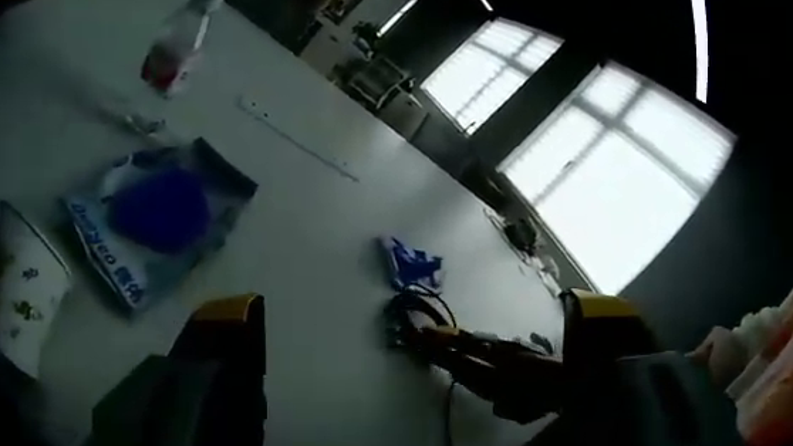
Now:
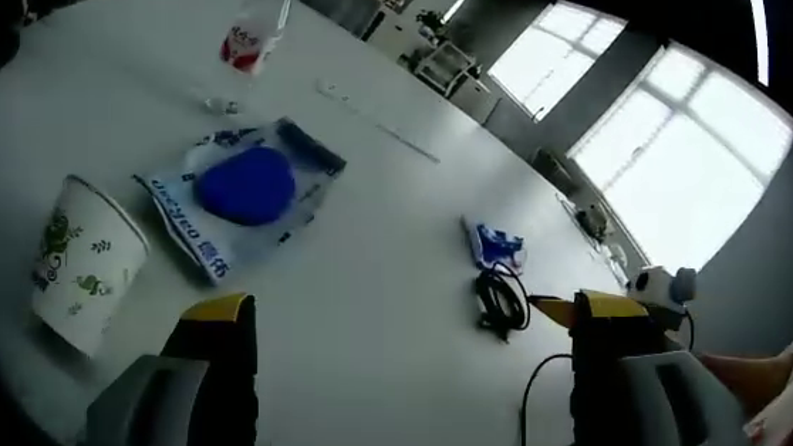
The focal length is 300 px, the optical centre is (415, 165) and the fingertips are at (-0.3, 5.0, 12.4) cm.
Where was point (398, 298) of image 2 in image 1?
[309, 322]
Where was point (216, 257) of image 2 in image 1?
[131, 283]
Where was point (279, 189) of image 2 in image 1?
[192, 213]
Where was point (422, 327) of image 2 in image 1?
[334, 349]
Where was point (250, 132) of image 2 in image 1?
[167, 153]
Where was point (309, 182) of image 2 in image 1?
[221, 205]
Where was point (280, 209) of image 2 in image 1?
[193, 233]
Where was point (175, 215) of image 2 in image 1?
[93, 240]
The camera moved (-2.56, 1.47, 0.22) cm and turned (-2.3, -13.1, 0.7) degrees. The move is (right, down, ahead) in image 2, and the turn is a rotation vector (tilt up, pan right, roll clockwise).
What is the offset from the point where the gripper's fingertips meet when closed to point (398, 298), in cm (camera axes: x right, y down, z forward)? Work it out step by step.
In image 1: (309, 322)
Lens distortion: too large to triangulate
Estimated depth: about 27.8 cm
Right of the camera: about -1.6 cm
Down from the camera: about 13.4 cm
Offset = (right, down, depth) - fingertips = (-1.6, 13.4, 27.8) - (-0.3, 5.0, 12.4) = (-1.3, 8.4, 15.4) cm
Would the fingertips close on that exact spot? no
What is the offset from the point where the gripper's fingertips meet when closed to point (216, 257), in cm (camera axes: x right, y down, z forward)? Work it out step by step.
In image 1: (131, 283)
Lens distortion: too large to triangulate
Estimated depth: about 17.0 cm
Right of the camera: about -14.0 cm
Down from the camera: about 6.5 cm
Offset = (right, down, depth) - fingertips = (-14.0, 6.5, 17.0) - (-0.3, 5.0, 12.4) = (-13.7, 1.5, 4.6) cm
Would the fingertips close on that exact spot? no
